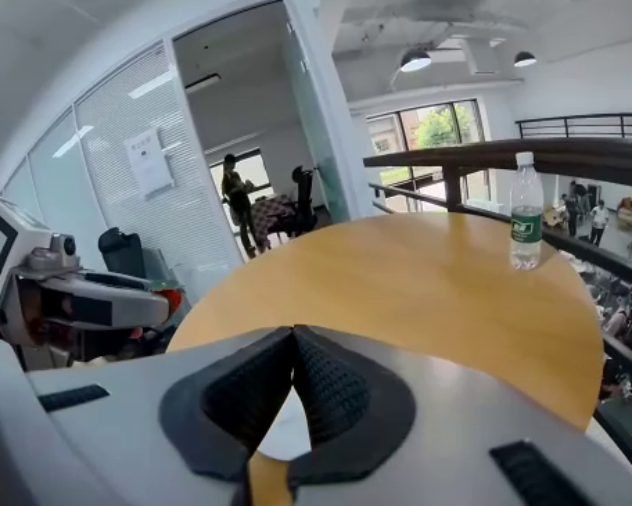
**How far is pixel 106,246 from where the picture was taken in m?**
Approximately 1.20 metres

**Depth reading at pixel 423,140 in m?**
Approximately 4.53 metres

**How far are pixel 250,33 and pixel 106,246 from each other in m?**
Approximately 3.50 metres

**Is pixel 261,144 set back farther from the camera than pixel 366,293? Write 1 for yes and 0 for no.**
1

